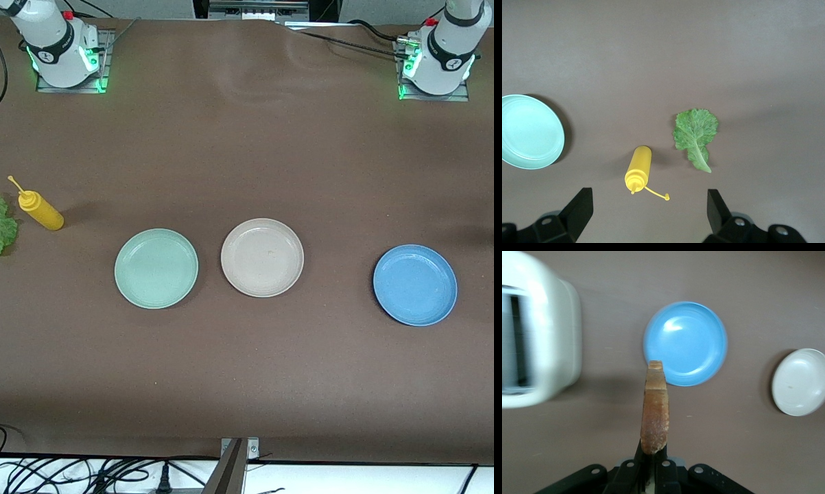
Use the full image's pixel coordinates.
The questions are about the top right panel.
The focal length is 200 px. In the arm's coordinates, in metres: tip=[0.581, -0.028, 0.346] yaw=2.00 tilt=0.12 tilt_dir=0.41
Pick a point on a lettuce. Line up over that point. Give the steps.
Lettuce: at (696, 134)
Going straight down, the gripper lands at: (659, 113)
Error right in the image ≈ 0.093 m
Error up in the image ≈ -0.050 m
Image right, in the arm's axes = (cos(yaw), sin(yaw)) = (cos(2.00), sin(2.00)) = (-0.416, 0.909)
Image up, in the arm's axes = (-sin(yaw), cos(yaw)) = (-0.909, -0.416)
Move = error right × image right + error up × image up = 0.093 × (-0.416, 0.909) + (-0.050) × (-0.909, -0.416) = (0.007, 0.105) m
Goal = tip + move = (0.581, -0.028) + (0.007, 0.105) = (0.588, 0.077) m
Length of the move = √(0.007² + 0.105²) = 0.105 m
Already lined up (within 0.02 m)? 0.105 ≥ 0.02, so no
